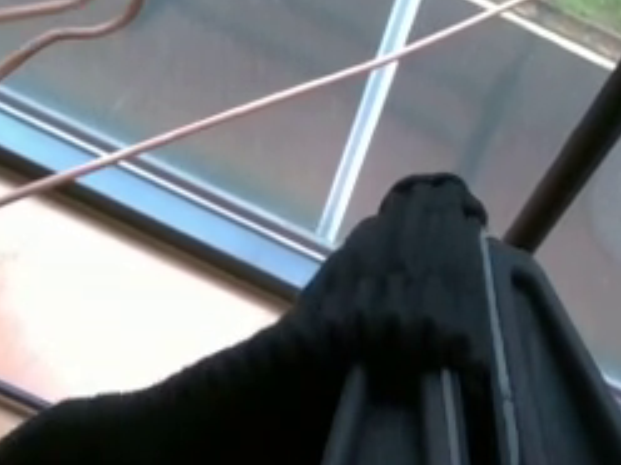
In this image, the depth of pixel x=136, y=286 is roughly 1.33 meters.
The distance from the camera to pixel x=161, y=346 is 1.28 meters.
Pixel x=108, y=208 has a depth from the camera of 1.39 meters.
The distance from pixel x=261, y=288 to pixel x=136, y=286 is 0.20 meters.
